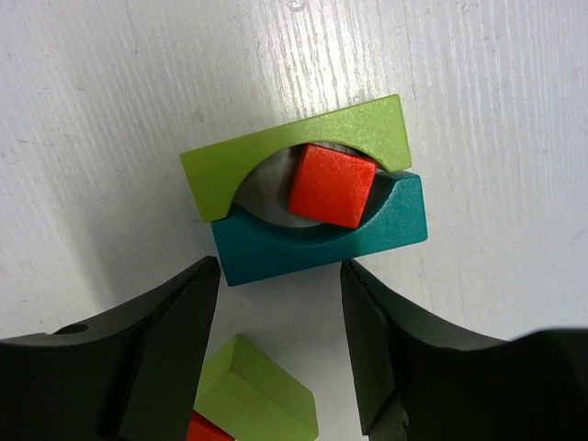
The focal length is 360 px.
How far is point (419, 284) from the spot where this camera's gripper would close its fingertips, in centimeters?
6.5

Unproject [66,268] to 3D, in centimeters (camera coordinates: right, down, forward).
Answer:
(-9.5, 1.8, 14.9)

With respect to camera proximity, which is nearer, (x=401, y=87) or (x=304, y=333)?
(x=401, y=87)

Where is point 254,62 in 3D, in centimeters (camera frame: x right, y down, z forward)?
(-1.5, -6.2, 13.4)

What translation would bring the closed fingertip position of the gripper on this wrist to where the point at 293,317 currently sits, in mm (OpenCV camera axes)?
(6, 25, 12)

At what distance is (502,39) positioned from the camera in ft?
0.45

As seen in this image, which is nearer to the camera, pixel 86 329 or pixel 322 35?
pixel 86 329

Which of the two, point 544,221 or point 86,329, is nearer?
point 86,329

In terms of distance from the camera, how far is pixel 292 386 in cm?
16.3

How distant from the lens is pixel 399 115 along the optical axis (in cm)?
11.9

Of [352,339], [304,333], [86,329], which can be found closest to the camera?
[86,329]

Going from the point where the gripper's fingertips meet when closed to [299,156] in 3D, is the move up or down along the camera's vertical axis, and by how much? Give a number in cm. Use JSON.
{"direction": "up", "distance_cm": 4.4}

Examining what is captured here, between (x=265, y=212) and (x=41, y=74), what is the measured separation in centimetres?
9.7

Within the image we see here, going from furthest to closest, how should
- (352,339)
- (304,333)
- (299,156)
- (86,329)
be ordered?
(304,333) > (299,156) > (352,339) > (86,329)

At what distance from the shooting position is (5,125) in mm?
134

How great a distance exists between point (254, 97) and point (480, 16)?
91 millimetres

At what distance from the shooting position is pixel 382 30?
0.14 m

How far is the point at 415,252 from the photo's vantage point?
15.8 centimetres

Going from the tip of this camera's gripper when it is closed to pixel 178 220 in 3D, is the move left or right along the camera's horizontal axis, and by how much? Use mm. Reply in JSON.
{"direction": "left", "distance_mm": 41}

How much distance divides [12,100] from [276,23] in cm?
10.2

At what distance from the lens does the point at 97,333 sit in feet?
0.23

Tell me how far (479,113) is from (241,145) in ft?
0.32

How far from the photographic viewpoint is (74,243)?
14.7 centimetres

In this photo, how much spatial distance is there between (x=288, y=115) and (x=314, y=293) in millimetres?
76

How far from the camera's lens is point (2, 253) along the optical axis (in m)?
0.14

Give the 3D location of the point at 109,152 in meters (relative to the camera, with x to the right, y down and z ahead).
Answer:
(-0.072, -0.028, 0.139)

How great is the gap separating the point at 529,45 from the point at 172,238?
16.2 centimetres
